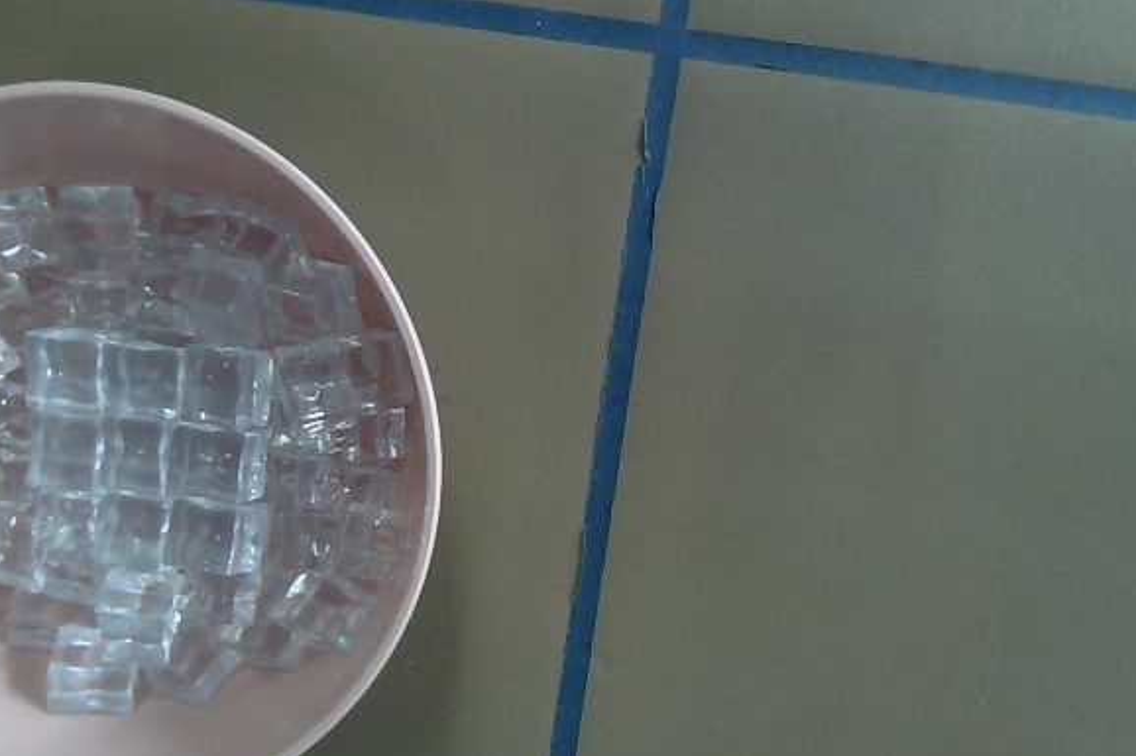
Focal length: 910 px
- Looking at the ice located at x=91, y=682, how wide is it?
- 2.8 cm
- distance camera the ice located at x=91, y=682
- 29.3 cm
